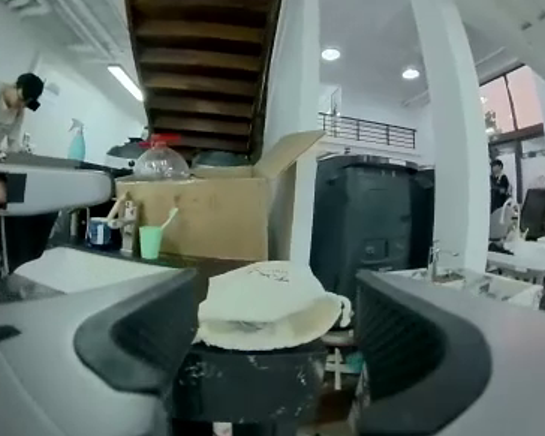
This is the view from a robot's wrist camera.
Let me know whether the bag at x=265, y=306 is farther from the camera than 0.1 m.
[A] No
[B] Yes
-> B
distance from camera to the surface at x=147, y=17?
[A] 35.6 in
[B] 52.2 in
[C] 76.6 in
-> B
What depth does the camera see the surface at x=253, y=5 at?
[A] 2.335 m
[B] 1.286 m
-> B
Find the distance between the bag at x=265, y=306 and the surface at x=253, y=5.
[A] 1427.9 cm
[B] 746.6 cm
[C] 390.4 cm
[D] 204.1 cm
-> D
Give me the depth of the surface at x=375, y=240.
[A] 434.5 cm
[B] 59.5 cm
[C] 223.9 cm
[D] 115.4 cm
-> D
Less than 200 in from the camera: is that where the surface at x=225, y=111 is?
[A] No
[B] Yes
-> B
